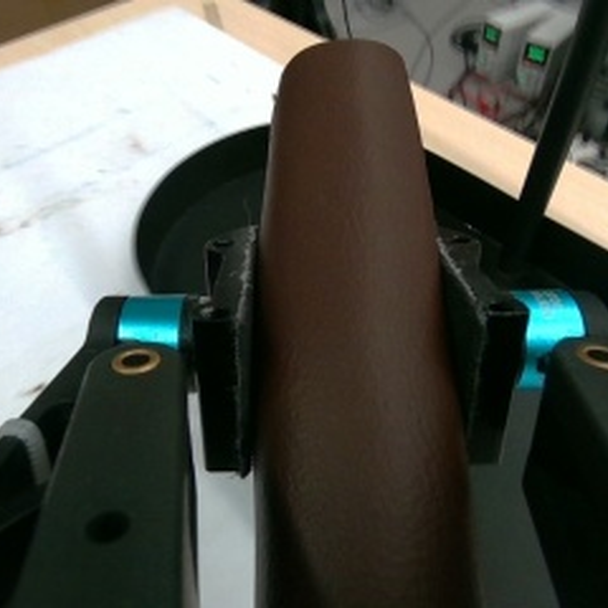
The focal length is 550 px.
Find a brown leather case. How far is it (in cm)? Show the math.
Location: (353, 333)
Opposite edges: (262, 337), (441, 320)
Span in the image = √((441 - 262)² + (337 - 320)²) = 180 px
Physical span ≈ 3.2 cm
Distance from the camera = focal length × physical span / span in the image = 550 × 3.2 / 180 = 9.8 cm
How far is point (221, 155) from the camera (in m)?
0.298
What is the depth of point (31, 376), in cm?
24.3
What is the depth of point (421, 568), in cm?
7.8
